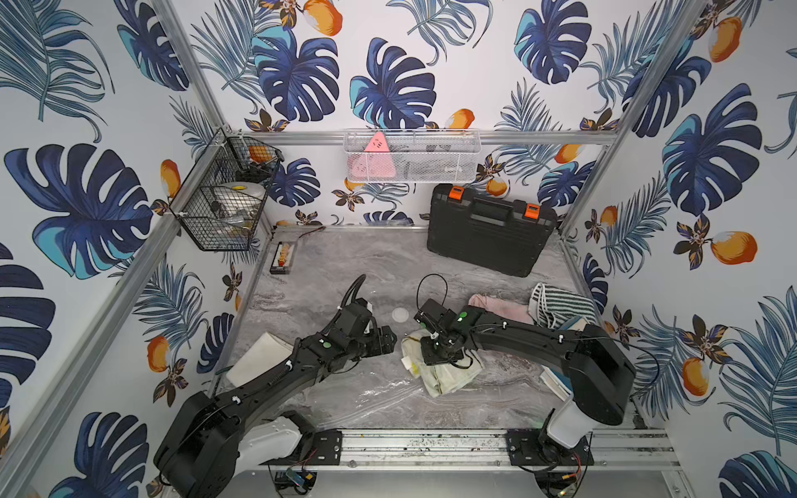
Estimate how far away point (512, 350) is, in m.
0.548
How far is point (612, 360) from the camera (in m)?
0.473
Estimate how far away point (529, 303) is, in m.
0.988
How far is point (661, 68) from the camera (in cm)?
78.8
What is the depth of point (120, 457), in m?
0.599
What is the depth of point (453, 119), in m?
0.924
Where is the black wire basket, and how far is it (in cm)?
(219, 205), 85.9 cm
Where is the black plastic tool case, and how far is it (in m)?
(460, 225), 0.938 m
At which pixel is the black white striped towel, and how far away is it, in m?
(548, 304), 0.983 m
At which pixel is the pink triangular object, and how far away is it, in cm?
(376, 162), 89.9 cm
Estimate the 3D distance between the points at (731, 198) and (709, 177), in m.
0.073
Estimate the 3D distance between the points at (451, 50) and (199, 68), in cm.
64.9
